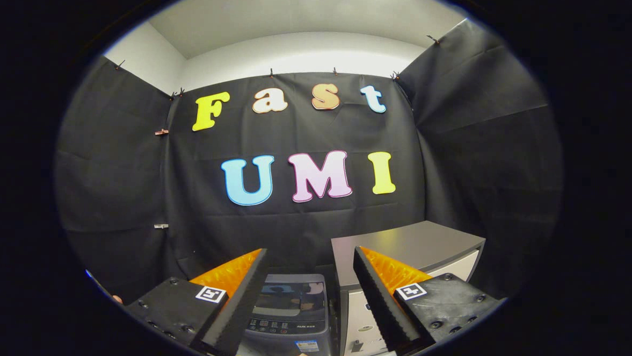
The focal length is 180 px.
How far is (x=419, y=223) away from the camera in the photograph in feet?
1.917

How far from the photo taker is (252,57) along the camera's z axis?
3.540 ft

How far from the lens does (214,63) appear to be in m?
1.037

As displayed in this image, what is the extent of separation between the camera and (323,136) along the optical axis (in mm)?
1085

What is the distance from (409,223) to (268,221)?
92.5 centimetres

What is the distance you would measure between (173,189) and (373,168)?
4.426 ft

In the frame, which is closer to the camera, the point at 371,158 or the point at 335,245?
the point at 335,245

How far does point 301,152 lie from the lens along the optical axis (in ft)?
3.445

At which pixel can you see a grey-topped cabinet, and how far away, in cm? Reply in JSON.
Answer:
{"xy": [409, 246], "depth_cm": 39.8}

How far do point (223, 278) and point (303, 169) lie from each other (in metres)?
0.966

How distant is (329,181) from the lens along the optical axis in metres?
1.055

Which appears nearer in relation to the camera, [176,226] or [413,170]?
[176,226]

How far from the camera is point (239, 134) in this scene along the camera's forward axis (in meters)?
0.999

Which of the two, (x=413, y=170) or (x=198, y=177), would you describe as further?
(x=413, y=170)

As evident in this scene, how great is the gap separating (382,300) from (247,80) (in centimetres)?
144.9

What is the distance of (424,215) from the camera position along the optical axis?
1059mm

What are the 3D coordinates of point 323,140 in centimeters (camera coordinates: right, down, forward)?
(4.8, -26.9, 108.2)

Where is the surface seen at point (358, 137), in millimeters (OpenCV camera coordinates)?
(287, -306, 1121)
